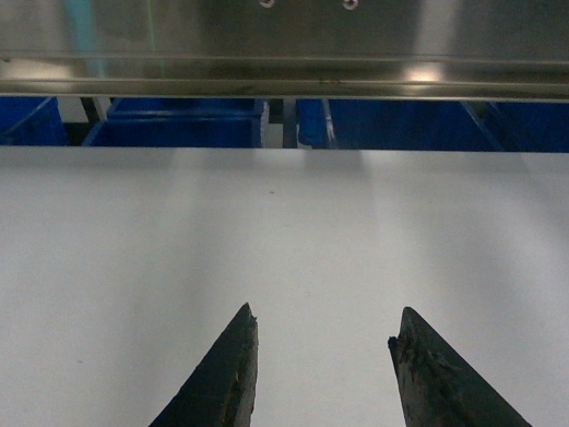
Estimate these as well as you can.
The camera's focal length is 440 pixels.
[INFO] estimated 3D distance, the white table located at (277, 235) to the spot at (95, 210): 16.4 centimeters
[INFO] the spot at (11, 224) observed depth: 37.6 centimeters
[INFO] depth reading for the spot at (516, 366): 29.1 centimeters
